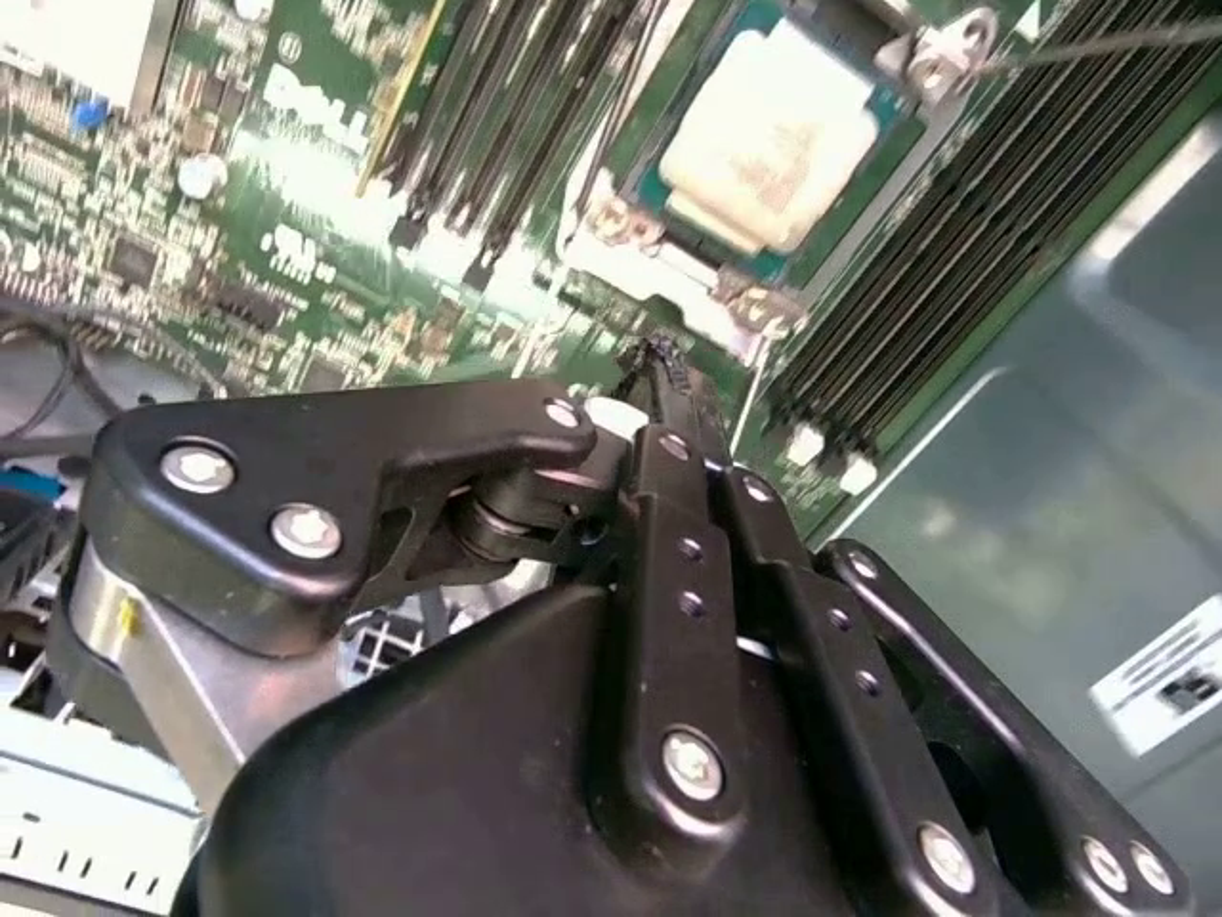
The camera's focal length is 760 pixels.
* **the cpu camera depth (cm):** 18
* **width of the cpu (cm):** 4
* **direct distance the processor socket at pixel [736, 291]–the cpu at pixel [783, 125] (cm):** 4
